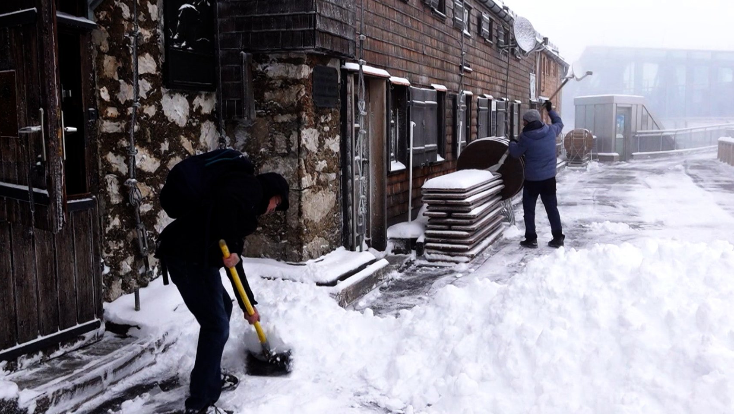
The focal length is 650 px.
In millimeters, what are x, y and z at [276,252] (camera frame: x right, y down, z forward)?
(-1005, 513, 7308)

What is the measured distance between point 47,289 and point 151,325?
835 millimetres

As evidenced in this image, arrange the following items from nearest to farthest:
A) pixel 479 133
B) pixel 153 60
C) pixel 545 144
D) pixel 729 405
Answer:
pixel 729 405
pixel 153 60
pixel 545 144
pixel 479 133

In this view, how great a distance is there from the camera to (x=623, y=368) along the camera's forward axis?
13.9ft

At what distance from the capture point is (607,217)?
1269 centimetres

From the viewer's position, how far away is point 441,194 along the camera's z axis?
9221 millimetres

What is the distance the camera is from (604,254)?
642 cm

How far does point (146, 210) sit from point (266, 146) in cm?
159

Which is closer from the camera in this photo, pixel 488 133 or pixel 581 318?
pixel 581 318

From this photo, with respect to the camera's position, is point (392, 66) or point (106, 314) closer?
point (106, 314)

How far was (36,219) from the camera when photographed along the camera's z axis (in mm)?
4117

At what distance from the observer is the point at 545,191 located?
9921mm

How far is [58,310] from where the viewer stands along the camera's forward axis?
16.5ft

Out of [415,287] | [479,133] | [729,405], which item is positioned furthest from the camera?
[479,133]

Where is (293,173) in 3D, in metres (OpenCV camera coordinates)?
(-0.80, -0.36, 7.08)

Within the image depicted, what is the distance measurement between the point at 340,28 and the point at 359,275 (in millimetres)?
2812

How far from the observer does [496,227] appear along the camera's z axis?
1100cm

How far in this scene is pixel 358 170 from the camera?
27.6 ft

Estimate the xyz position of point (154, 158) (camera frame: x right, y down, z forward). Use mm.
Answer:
(-1984, -451, 6149)

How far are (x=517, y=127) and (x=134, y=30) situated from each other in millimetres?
18349

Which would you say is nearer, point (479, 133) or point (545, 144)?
point (545, 144)

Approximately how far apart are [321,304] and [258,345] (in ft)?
3.47

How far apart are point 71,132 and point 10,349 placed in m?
1.72
